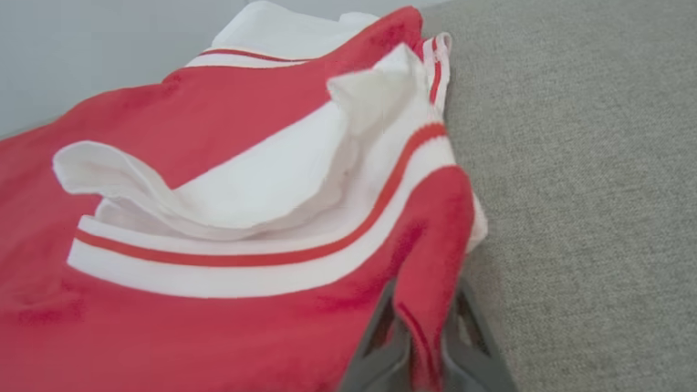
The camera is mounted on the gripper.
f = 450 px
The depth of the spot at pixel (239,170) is 18cm.
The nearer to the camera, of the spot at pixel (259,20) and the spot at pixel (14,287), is the spot at pixel (14,287).
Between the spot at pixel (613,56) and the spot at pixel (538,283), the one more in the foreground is the spot at pixel (538,283).
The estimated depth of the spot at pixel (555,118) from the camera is 17cm.
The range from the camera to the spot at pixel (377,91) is 17cm.
